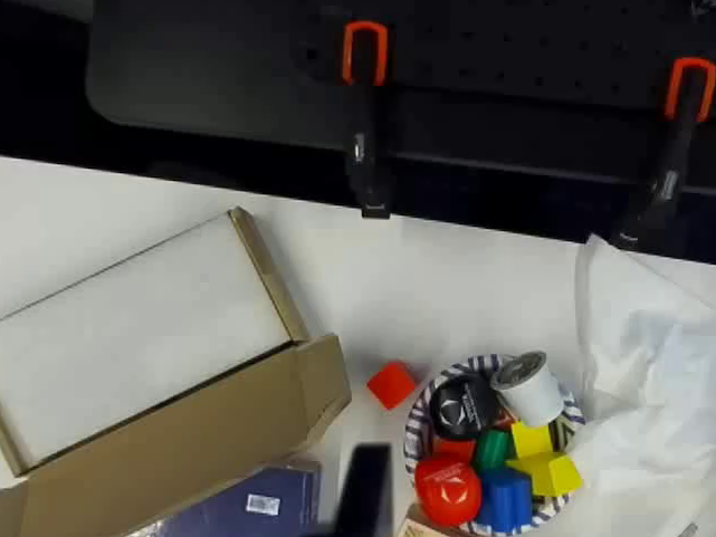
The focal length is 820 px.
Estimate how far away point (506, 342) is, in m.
0.69
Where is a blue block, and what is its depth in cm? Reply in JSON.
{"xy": [502, 516], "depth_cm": 65.5}
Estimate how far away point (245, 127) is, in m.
0.58
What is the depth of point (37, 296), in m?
0.69
